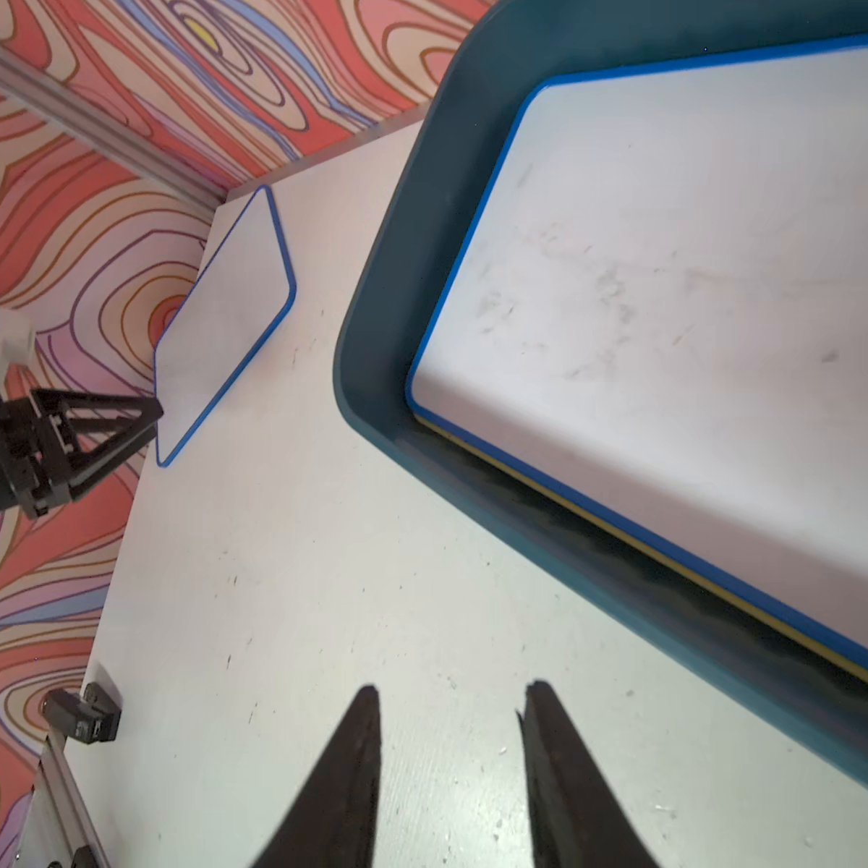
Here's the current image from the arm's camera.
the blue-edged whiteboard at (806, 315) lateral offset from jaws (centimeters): right: 13
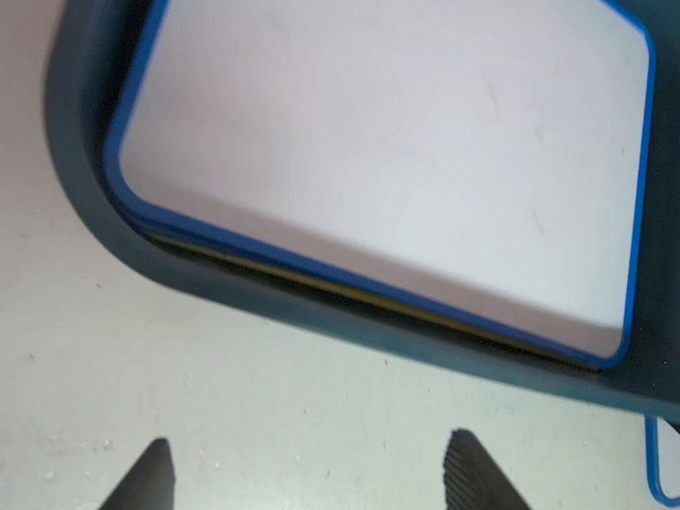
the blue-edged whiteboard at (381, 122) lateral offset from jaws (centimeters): right: 4
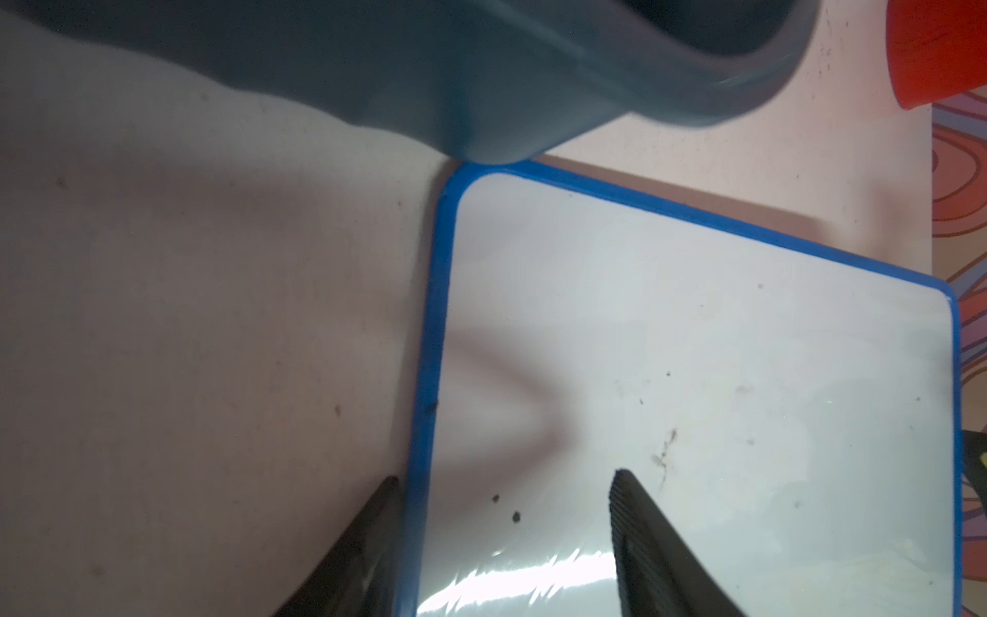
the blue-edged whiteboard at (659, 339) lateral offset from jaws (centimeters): right: 7
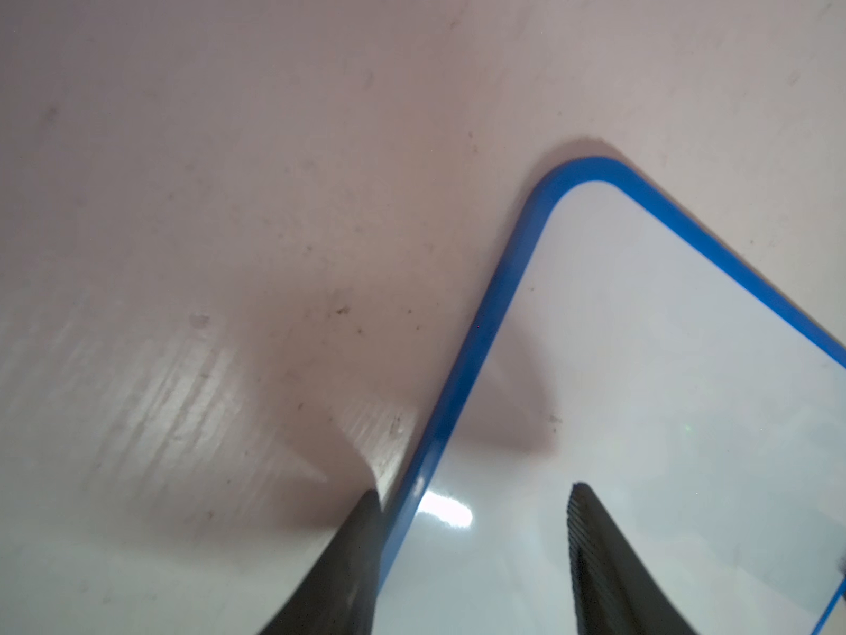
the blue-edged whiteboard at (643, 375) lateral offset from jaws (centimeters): right: 6
